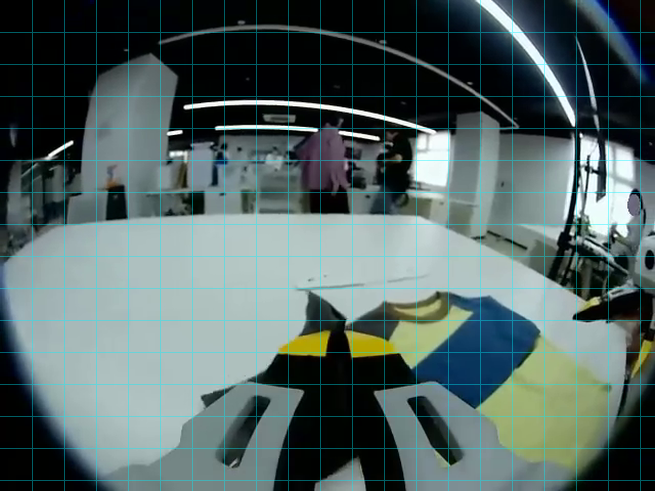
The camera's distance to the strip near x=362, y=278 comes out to 432 mm.
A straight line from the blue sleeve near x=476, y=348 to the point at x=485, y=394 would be 82 mm long.
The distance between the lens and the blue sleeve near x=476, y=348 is 230 mm.
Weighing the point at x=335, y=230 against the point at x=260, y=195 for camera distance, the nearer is the point at x=335, y=230.
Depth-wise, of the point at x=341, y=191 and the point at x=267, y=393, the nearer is the point at x=267, y=393.
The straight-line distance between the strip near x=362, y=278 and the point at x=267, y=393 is 385 mm.
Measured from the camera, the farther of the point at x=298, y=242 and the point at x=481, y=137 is the point at x=481, y=137.
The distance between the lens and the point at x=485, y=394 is 156 mm.
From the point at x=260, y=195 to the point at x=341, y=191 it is 834 mm.
